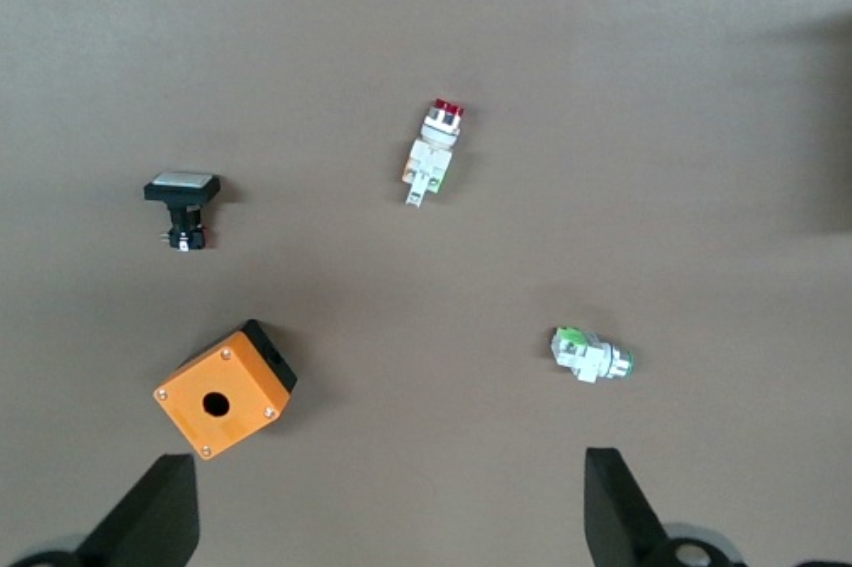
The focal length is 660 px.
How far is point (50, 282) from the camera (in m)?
0.566
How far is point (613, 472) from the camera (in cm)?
13.5
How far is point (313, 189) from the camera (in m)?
0.541
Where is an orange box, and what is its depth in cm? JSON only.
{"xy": [233, 389], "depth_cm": 51.0}
